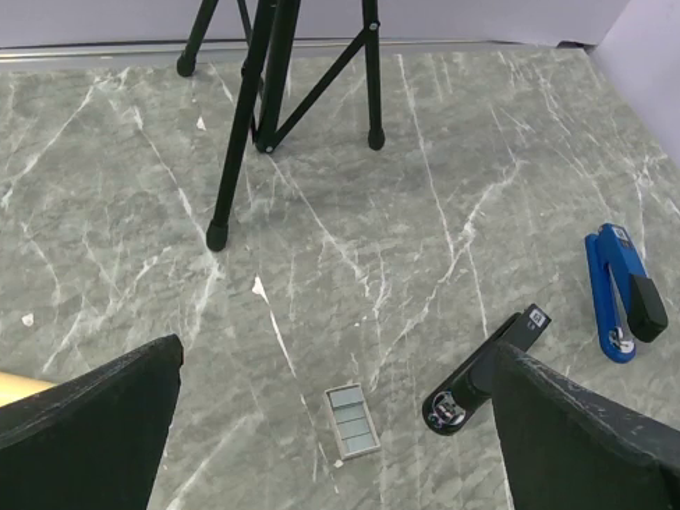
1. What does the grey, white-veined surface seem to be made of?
Marble or a marble-look material
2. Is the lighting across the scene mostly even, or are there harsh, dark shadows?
Mostly even
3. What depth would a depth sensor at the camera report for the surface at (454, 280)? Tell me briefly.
Close to 530 mm.
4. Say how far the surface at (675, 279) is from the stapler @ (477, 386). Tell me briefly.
Around 364 mm, point to point.
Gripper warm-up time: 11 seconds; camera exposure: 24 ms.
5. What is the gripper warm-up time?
11 seconds
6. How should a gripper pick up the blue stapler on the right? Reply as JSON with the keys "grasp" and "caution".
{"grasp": "close the fingers across the sides of its body", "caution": "avoid pressing the top arm down onto the base"}
